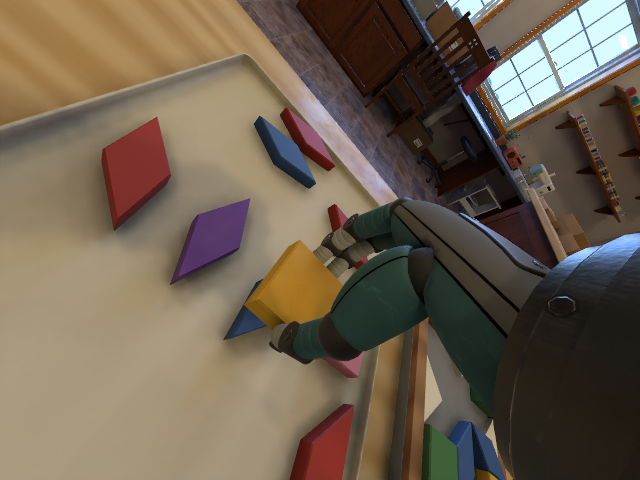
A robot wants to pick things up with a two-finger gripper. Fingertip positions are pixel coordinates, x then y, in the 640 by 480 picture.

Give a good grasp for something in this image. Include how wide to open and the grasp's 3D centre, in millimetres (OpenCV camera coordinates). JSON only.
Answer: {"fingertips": [[77, 165], [181, 175]], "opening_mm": 59, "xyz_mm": [-130, -48, 175]}

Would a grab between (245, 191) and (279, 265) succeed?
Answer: No

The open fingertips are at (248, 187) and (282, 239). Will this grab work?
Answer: No

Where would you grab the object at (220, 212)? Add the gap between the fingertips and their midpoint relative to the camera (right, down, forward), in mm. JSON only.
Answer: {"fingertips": [[191, 206], [232, 270]], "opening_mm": 58, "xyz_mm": [-84, -1, 195]}

